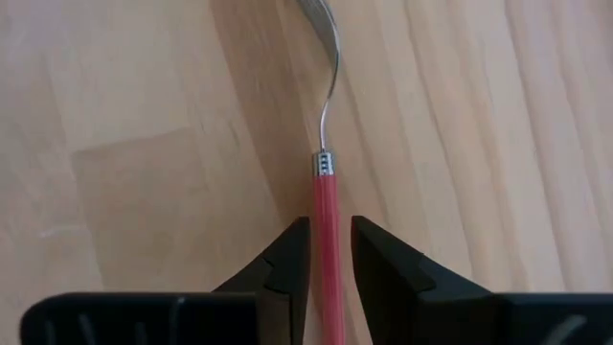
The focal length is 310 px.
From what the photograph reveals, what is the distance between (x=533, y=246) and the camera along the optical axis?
15.7cm

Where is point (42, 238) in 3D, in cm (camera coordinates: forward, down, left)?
(11.3, 2.4, 9.7)

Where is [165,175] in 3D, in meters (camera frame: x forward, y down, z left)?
(0.123, 0.001, 0.055)

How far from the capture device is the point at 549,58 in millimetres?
162

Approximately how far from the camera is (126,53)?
0.397ft

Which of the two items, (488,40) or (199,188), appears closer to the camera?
(199,188)

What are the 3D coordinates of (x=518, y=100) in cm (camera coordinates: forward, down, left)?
(15.8, -3.8, -11.0)

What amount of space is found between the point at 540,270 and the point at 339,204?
114 millimetres

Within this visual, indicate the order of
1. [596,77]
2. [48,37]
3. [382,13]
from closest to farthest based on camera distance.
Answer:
1. [48,37]
2. [382,13]
3. [596,77]

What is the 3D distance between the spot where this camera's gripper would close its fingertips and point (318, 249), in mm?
26

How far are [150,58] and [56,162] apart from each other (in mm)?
53

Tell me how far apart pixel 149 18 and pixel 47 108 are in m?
0.052

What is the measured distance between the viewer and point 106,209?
4.64 inches

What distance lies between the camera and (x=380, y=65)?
0.468ft

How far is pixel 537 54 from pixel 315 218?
0.482ft

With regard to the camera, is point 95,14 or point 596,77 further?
point 596,77

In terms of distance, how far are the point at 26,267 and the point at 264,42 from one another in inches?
4.94

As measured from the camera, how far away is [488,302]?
0.040 metres

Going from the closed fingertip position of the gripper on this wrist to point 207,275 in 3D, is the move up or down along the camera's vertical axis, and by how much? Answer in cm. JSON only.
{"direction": "down", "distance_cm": 2.2}

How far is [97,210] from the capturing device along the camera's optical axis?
0.384 feet

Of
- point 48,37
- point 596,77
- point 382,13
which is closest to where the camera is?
point 48,37

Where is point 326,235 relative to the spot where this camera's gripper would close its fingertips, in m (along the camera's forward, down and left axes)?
(0.017, 0.006, 0.002)

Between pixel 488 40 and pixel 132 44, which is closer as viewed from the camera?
pixel 132 44

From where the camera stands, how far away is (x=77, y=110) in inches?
4.60

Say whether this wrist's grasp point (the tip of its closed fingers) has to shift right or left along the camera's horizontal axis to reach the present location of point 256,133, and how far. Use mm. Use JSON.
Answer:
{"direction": "left", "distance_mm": 31}

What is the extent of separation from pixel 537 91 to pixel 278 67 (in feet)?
0.447

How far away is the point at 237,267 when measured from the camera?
0.127 m
